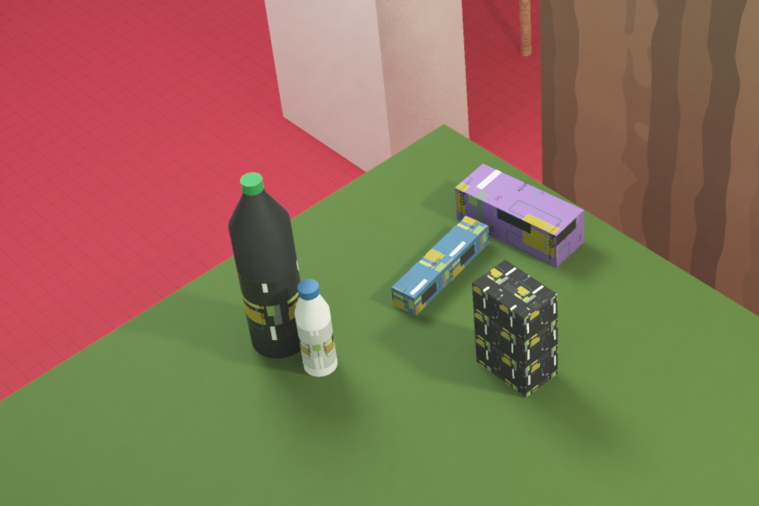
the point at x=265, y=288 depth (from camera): 2.12 metres.
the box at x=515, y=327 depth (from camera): 2.05 metres.
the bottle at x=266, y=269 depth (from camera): 2.10 metres.
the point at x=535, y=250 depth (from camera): 2.32 metres.
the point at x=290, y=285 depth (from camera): 2.14 metres.
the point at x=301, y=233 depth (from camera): 2.42 metres.
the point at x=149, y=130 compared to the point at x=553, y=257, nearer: The point at x=553, y=257.
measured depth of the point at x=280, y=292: 2.14 metres.
